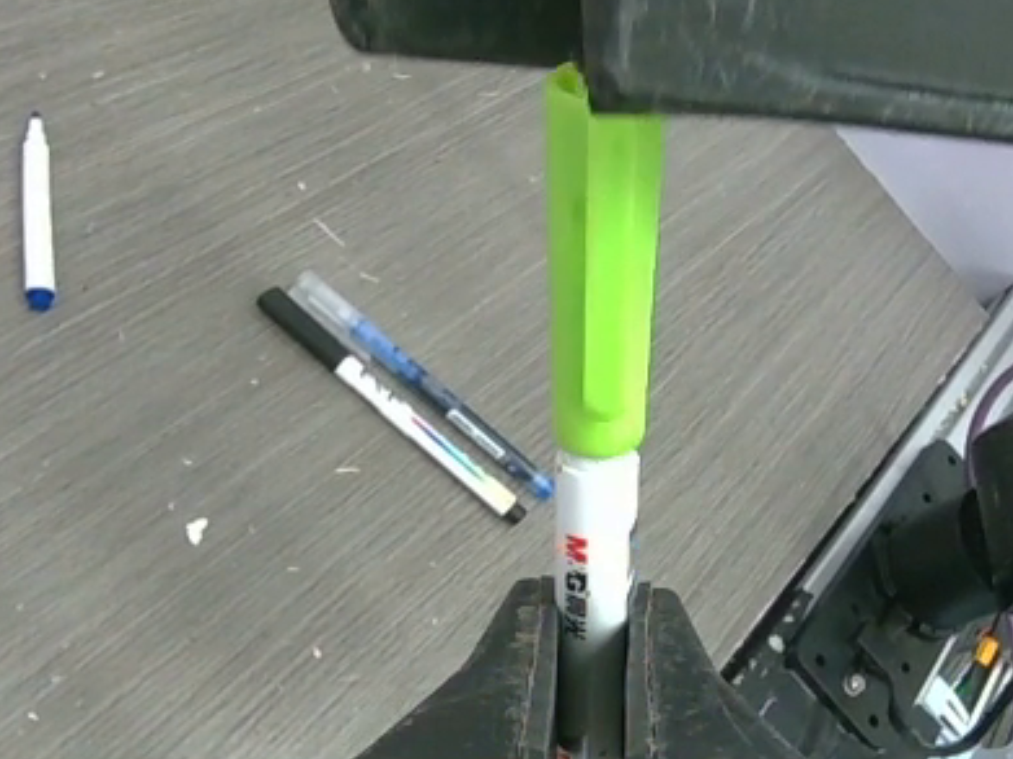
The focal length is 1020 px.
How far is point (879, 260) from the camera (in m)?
0.659
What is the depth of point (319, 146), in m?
0.465
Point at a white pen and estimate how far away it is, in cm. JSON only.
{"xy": [37, 156], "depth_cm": 38.8}
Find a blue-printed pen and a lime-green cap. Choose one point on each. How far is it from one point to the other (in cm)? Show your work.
Blue-printed pen: pixel (314, 294), depth ≈ 42.7 cm
Lime-green cap: pixel (602, 156), depth ≈ 9.4 cm
Difference in the image plane ≈ 13.1 cm
Depth difference = 42.7 - 9.4 = 33.3 cm
Straight-line distance = sqrt(difference in the image plane^2 + depth difference^2) = sqrt(13.1^2 + 33.3^2) = 35.8 cm
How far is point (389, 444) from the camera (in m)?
0.426
